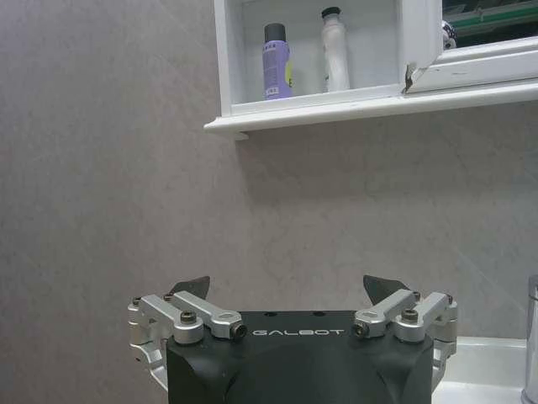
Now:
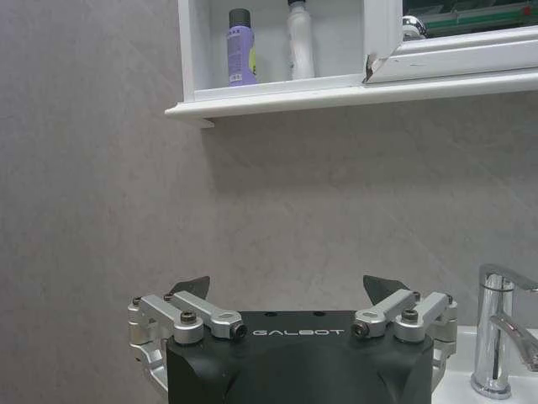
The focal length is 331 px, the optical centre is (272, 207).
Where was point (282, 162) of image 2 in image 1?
[317, 172]
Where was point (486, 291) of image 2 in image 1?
[535, 303]
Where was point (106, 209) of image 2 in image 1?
[143, 220]
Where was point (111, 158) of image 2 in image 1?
[148, 171]
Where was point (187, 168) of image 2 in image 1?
[222, 180]
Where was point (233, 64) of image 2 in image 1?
[269, 78]
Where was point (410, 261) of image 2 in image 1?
[451, 271]
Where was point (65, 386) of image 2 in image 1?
[104, 393]
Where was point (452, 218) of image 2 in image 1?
[495, 227]
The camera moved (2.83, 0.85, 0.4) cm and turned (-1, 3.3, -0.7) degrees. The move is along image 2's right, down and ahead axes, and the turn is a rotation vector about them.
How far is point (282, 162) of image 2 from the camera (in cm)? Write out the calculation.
Same point in image 1: (317, 172)
Lens distortion: small
Without the rotation = (317, 172) rotated by (1, -3.3, 0.7) degrees = (298, 167)
Shift in x = 298 - 282 = 16 px
Pixels from centre = 298 - 272 = 26 px
Depth = (focal length * move right - pixels from centre * move ahead) / shift = (331 * 2.83 - 26 * 0.4) / 16 = (936.73 - 10.4) / 16 = 926.33 / 16 = 57.9 cm
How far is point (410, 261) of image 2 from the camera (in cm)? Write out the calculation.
Same point in image 1: (451, 271)
Lens distortion: small
Without the rotation = (451, 271) rotated by (1, -3.3, 0.7) degrees = (426, 265)
Shift in x = 426 - 410 = 16 px
Pixels from centre = 426 - 272 = 154 px
Depth = (focal length * move right - pixels from centre * move ahead) / shift = (331 * 2.83 - 154 * 0.4) / 16 = (936.73 - 61.6) / 16 = 875.13 / 16 = 54.7 cm
